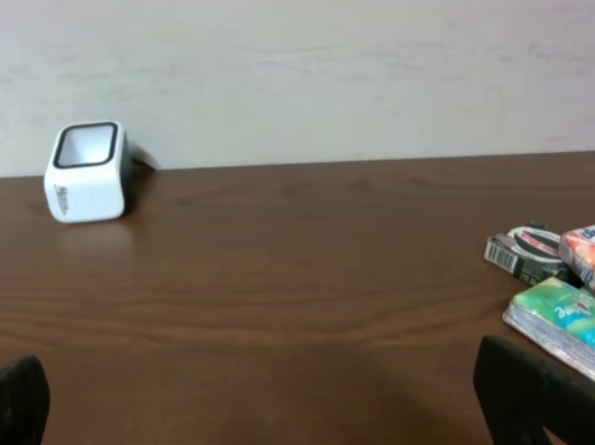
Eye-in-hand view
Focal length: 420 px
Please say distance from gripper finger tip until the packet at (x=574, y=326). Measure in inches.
11.1
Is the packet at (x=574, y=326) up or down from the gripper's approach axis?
down
